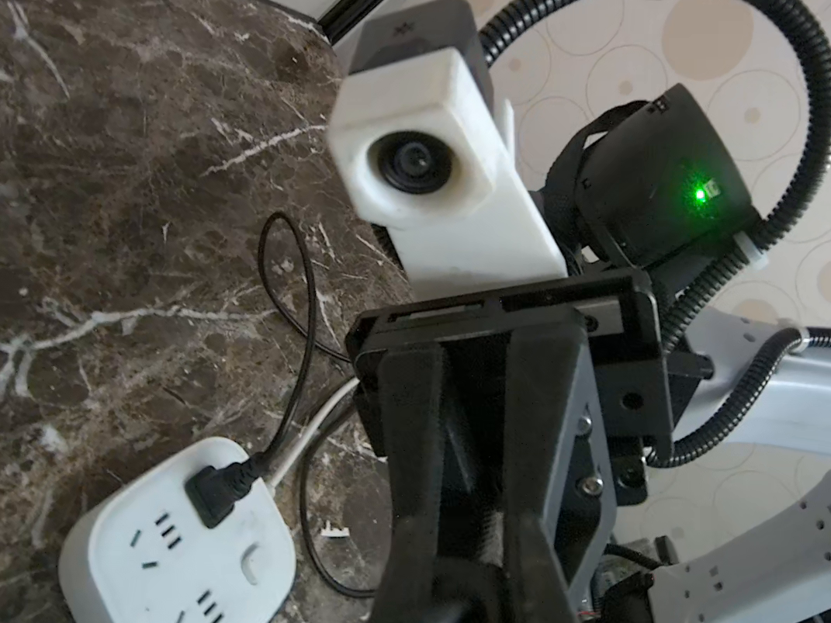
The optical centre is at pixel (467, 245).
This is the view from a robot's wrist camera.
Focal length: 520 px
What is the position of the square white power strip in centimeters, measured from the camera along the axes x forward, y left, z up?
(24.8, 13.9, -15.1)
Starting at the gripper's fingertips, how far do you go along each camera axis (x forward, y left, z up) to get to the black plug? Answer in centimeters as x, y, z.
(18.3, 13.3, -6.9)
